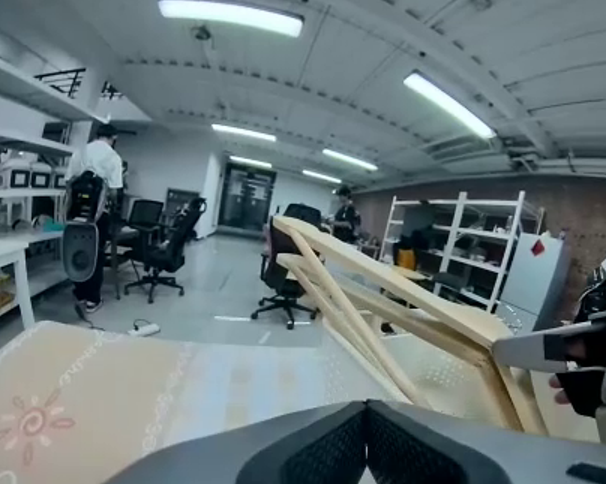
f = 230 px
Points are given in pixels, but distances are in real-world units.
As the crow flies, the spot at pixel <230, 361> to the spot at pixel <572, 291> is three hundred thirty-one centimetres.
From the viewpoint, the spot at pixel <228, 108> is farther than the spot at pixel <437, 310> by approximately four hundred eleven centimetres.
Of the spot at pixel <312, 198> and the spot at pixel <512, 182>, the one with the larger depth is the spot at pixel <312, 198>.
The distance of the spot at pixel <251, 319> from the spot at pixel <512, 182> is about four hundred seven centimetres.
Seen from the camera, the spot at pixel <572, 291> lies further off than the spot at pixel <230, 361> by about one hundred six centimetres.
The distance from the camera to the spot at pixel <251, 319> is two hundred twenty-two centimetres.
